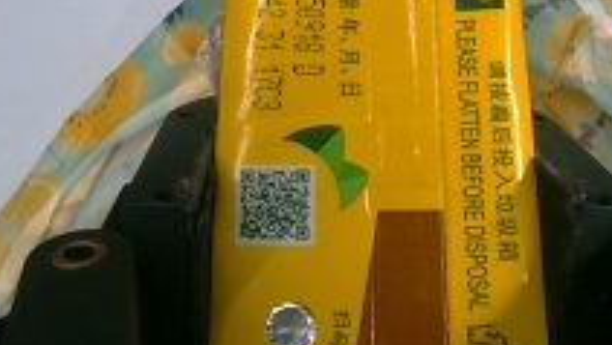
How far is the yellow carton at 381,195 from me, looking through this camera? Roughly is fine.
The distance between the lens and the yellow carton at 381,195 is 8 cm.
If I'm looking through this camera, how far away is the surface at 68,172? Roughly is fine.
Relative to the camera, the surface at 68,172 sits at a depth of 26 cm.
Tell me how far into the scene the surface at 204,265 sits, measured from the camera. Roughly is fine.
Looking through the camera, the surface at 204,265 is about 8 cm away.
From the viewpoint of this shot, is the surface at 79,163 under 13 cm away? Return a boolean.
false
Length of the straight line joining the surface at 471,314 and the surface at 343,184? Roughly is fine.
The distance separating the surface at 471,314 and the surface at 343,184 is roughly 2 cm.
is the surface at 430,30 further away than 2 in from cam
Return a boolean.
true
